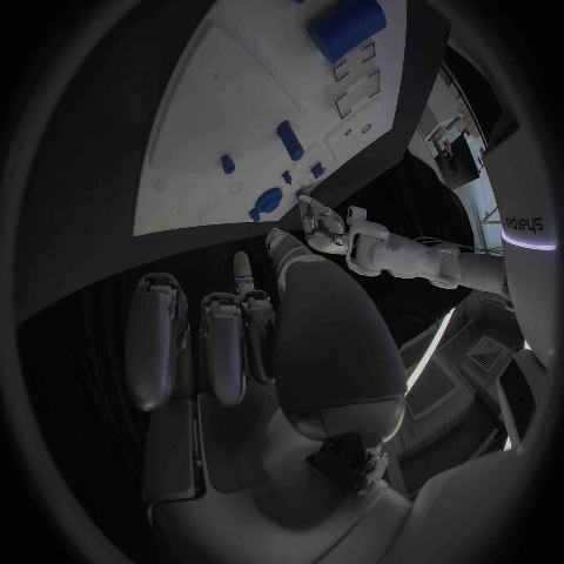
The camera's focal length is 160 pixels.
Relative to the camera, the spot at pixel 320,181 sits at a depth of 36.7 cm.
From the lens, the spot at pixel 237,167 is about 17.2 cm away.
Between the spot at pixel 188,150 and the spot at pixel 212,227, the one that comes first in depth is the spot at pixel 188,150.
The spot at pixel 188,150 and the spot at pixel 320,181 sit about 33.8 cm from each other.
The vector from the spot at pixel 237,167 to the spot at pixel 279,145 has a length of 5.7 cm.
